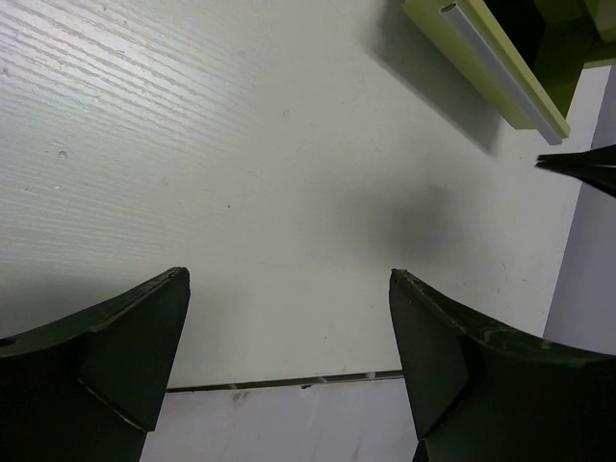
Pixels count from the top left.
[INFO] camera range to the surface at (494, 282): 20 in
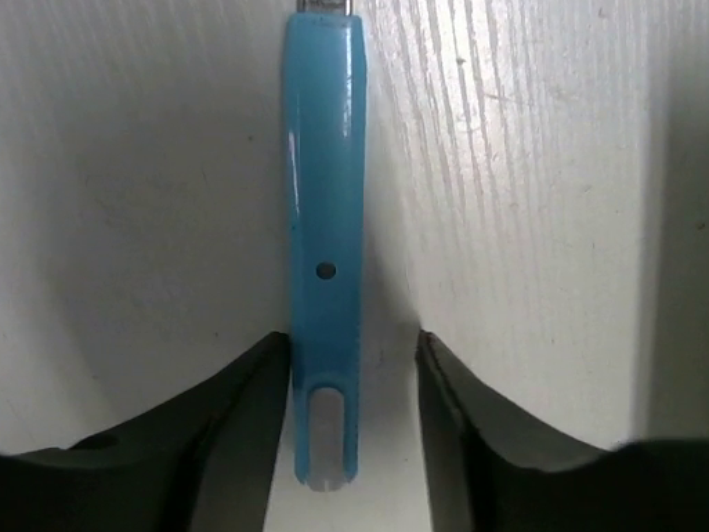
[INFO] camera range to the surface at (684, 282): 6 in
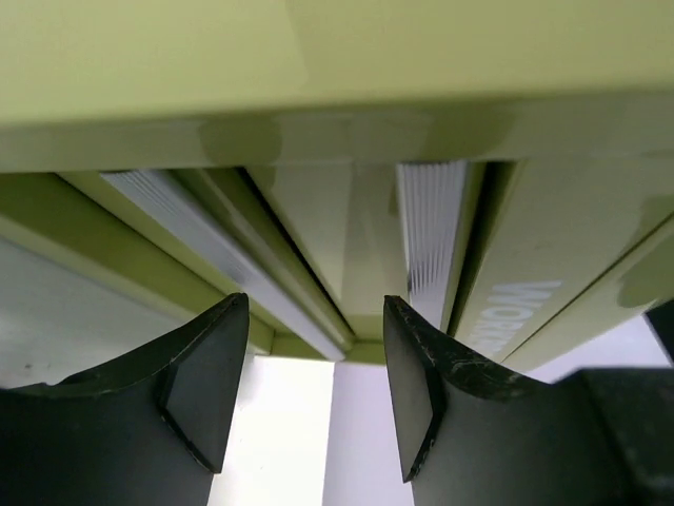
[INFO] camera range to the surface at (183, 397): 3 in
